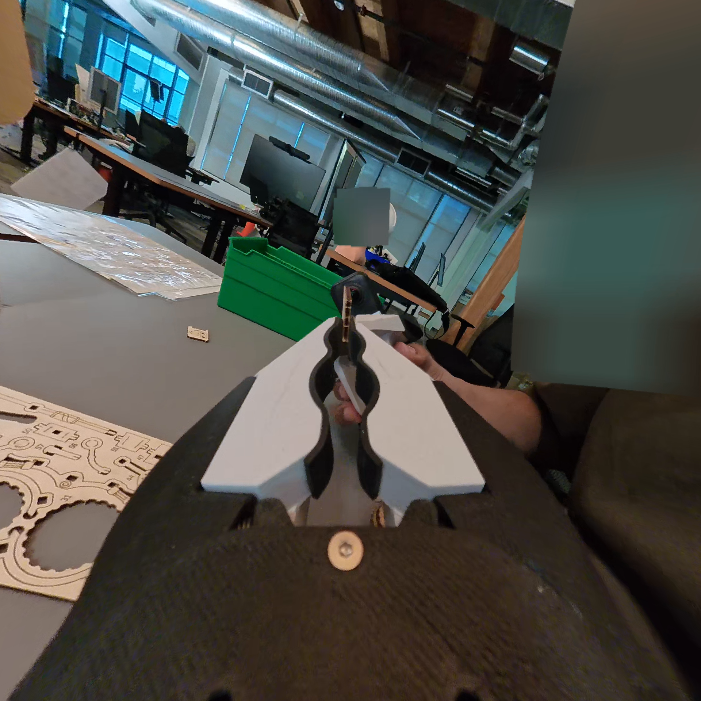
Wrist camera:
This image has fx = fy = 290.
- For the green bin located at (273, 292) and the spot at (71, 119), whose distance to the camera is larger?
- the spot at (71, 119)
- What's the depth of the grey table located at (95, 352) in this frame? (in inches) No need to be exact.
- approximately 10 in
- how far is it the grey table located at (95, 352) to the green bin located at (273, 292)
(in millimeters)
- approximately 232 mm
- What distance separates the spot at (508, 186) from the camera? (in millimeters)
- approximately 4626 mm
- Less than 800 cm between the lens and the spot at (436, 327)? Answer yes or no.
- yes
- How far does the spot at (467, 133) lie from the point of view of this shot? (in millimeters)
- approximately 3897 mm
